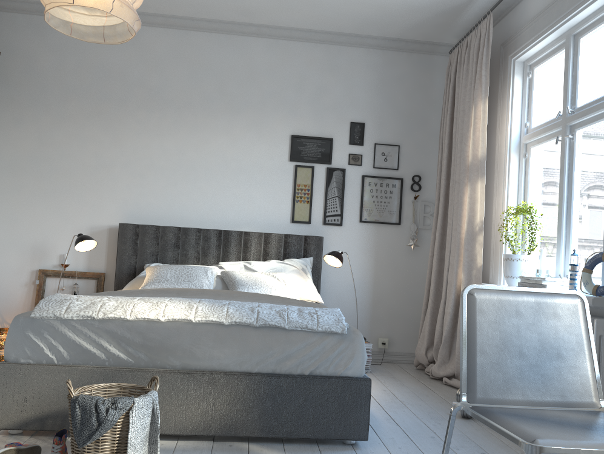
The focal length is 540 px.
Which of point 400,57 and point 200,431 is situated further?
point 400,57

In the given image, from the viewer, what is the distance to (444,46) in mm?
4785

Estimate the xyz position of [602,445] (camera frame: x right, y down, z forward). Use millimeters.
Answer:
(693, 502, 1232)

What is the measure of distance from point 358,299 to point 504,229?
4.66 ft

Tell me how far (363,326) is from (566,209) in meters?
2.02

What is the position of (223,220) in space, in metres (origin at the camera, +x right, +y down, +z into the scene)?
(-0.67, -0.05, 4.60)

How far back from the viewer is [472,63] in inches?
158

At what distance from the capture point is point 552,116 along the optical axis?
3540 mm

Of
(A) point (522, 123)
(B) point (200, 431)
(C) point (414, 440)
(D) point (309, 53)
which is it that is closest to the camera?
(B) point (200, 431)

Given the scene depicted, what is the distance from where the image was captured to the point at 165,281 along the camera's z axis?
368 cm

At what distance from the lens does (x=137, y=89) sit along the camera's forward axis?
15.1 ft

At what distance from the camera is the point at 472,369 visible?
1.63m

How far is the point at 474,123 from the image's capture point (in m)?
3.86

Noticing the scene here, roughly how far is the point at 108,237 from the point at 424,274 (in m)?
2.75

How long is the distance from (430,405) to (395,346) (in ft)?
4.64

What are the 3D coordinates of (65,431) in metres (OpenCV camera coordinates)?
(-0.93, 0.80, 2.09)

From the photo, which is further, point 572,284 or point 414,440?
point 572,284

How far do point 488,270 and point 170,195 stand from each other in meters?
2.64

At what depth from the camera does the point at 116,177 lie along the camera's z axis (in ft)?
14.9

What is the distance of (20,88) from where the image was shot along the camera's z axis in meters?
4.49

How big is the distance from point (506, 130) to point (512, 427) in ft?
9.65

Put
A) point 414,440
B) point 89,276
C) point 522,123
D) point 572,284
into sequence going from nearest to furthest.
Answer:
point 414,440
point 572,284
point 522,123
point 89,276

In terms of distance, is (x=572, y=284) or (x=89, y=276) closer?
(x=572, y=284)
